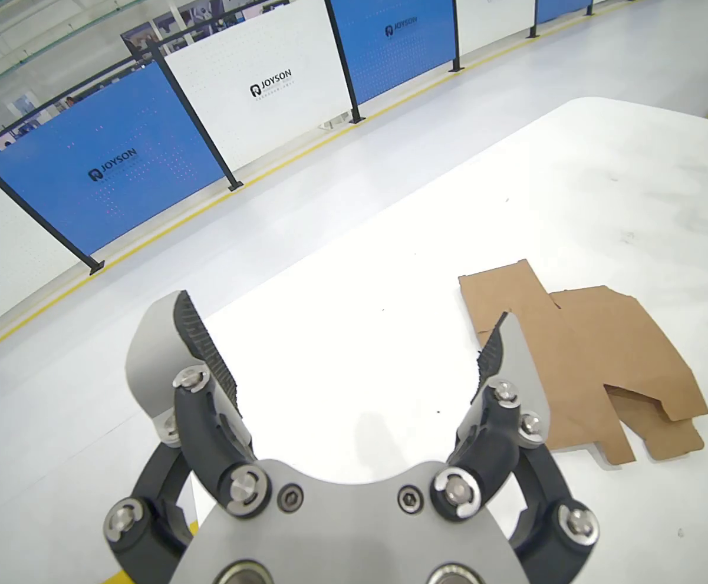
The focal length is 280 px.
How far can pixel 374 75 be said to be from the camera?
107.42 inches

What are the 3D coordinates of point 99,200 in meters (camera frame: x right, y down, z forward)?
(-1.916, -0.694, 2.019)

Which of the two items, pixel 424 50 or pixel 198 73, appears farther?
pixel 424 50

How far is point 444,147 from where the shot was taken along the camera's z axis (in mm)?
2033

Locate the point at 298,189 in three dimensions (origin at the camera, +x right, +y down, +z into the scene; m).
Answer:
(-0.417, -0.772, 2.136)

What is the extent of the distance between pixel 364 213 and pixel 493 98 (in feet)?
5.97

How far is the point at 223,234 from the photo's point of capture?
1.96 m

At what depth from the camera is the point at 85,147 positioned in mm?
1834

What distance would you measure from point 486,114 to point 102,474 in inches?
124.60

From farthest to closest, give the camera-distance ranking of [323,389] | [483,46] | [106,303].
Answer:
1. [483,46]
2. [106,303]
3. [323,389]

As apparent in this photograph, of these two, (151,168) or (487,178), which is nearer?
(487,178)

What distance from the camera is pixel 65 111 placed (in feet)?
5.55

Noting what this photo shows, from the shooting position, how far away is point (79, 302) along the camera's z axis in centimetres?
188.9

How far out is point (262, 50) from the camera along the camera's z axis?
7.075 ft

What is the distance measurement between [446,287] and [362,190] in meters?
1.65

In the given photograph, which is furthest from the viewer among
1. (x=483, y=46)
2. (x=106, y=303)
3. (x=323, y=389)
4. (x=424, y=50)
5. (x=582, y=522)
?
(x=483, y=46)

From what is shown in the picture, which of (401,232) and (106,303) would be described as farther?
(106,303)

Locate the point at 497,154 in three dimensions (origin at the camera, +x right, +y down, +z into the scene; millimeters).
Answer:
(276, -263, 542)

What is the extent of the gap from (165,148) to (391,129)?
1838mm

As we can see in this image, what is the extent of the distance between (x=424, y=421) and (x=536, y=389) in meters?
0.20

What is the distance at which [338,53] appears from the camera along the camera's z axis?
8.119 feet

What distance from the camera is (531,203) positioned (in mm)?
429

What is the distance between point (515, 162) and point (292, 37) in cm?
261.3
